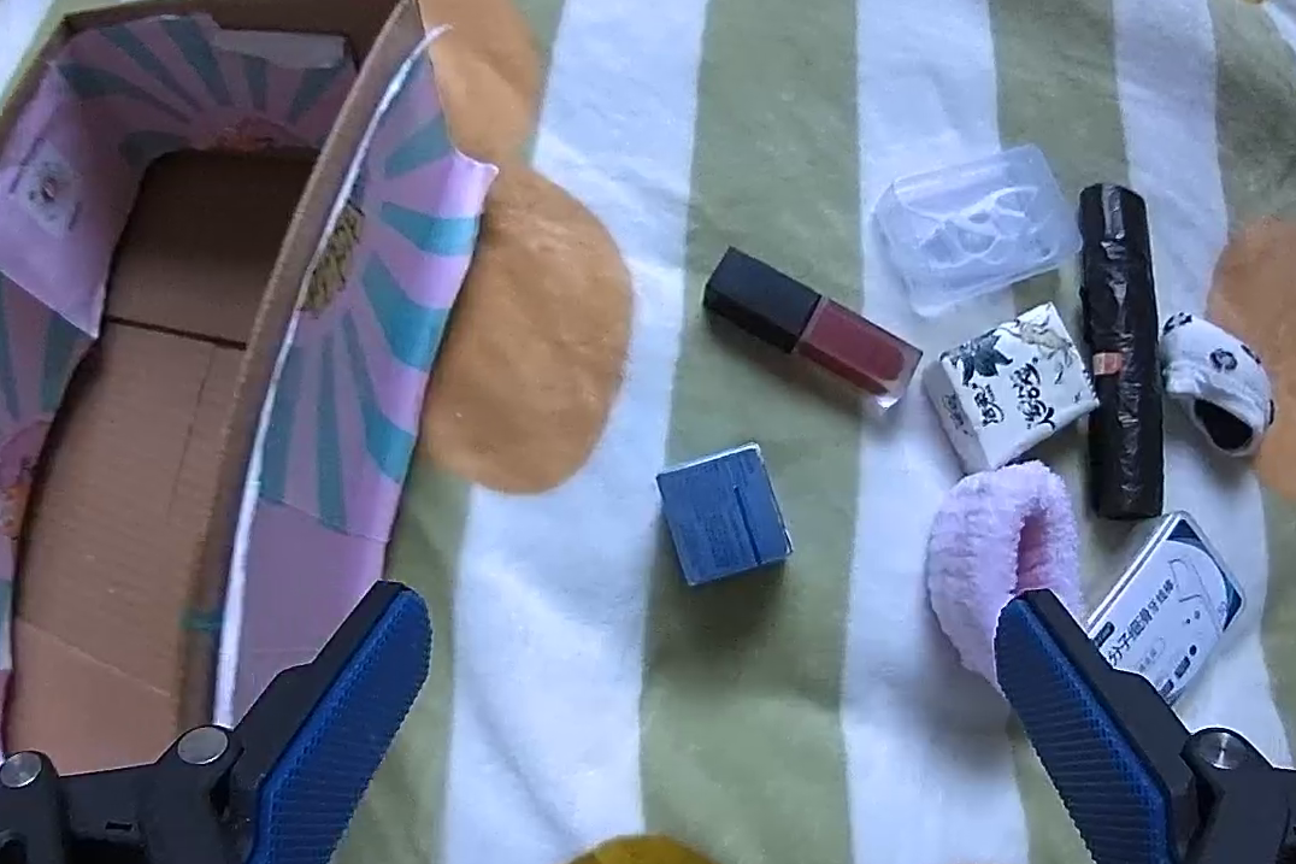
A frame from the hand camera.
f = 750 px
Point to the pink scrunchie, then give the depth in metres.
(x=997, y=554), 0.23 meters

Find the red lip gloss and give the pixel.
(x=814, y=339)

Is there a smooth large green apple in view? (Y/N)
N

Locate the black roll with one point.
(x=1121, y=365)

